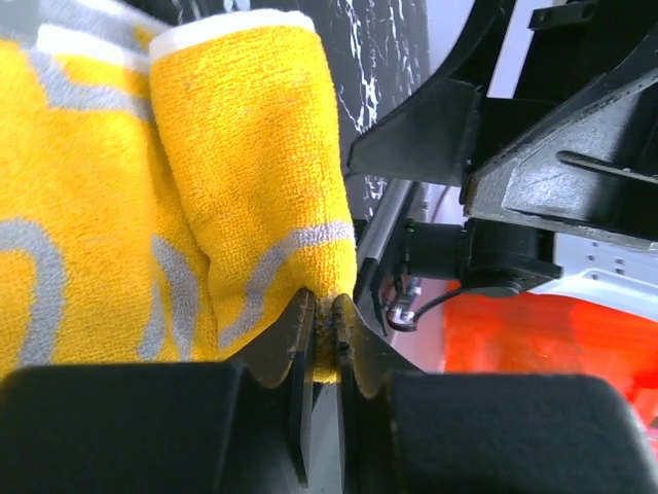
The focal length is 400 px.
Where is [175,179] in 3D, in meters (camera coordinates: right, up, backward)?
(-0.055, 0.025, -0.141)

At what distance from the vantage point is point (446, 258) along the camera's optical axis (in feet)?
1.347

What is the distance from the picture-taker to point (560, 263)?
0.366 metres

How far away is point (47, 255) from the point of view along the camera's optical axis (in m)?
0.104

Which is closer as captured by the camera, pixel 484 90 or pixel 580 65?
pixel 580 65

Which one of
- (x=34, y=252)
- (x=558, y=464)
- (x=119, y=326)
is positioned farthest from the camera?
(x=119, y=326)

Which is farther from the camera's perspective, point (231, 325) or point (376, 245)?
point (376, 245)

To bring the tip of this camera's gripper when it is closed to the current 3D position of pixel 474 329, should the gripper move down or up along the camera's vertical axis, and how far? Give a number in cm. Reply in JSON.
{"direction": "down", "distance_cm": 13.6}

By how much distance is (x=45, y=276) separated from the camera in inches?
4.08

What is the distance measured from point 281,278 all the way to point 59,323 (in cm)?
6.7

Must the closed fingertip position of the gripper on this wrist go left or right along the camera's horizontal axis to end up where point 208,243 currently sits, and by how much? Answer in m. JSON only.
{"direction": "left", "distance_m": 0.043}

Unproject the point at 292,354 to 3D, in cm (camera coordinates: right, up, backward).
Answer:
(-0.8, -2.3, -8.9)

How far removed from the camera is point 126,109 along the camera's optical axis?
125mm

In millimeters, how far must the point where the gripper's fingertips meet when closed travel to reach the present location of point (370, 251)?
237

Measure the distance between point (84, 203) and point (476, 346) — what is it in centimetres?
78.9

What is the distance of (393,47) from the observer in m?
0.392

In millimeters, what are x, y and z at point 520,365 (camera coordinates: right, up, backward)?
(353, -213, -738)

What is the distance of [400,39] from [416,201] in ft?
0.581

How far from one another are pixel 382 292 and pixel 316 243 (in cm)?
25.9

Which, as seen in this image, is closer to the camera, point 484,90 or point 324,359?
point 324,359

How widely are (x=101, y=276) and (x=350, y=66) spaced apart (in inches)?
9.78

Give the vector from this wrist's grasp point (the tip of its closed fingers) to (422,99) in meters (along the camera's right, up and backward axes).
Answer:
(0.046, 0.092, -0.043)

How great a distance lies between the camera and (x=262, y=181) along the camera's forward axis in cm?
13.9

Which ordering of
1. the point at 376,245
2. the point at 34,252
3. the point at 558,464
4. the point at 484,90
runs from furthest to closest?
1. the point at 376,245
2. the point at 484,90
3. the point at 34,252
4. the point at 558,464

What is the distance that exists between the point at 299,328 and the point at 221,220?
5.9cm

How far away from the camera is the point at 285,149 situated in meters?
0.134

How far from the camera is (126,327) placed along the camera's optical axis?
12.4cm
